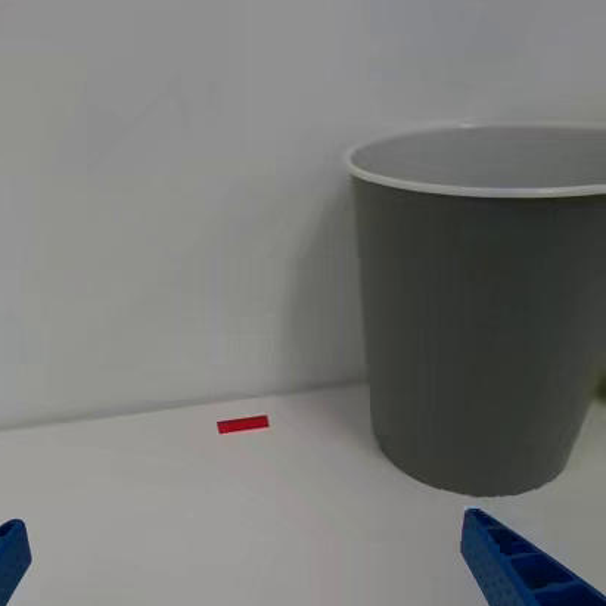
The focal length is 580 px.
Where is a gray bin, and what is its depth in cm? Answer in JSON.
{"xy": [481, 311], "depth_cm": 34.1}
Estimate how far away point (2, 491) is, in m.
0.48
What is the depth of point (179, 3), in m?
0.40
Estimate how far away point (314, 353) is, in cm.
54.9
